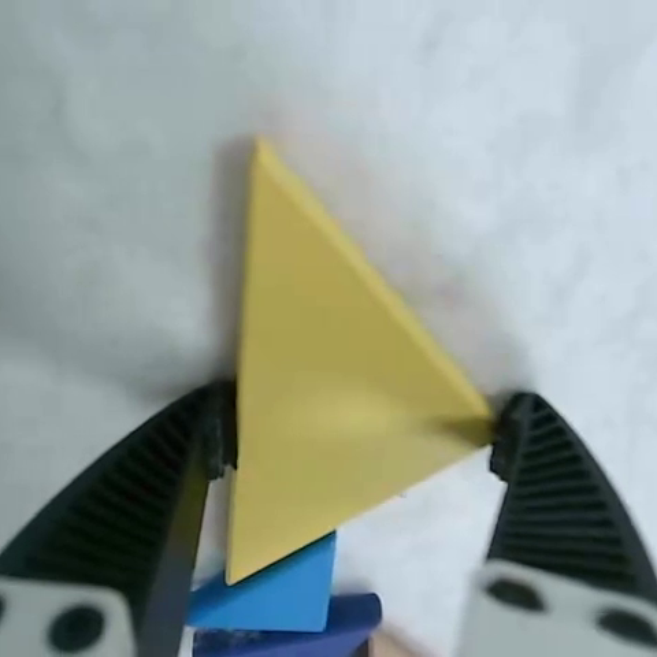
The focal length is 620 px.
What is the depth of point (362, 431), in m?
0.12
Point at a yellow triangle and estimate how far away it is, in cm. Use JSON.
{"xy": [323, 397], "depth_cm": 11.8}
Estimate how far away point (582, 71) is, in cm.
9.2
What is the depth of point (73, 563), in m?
0.08
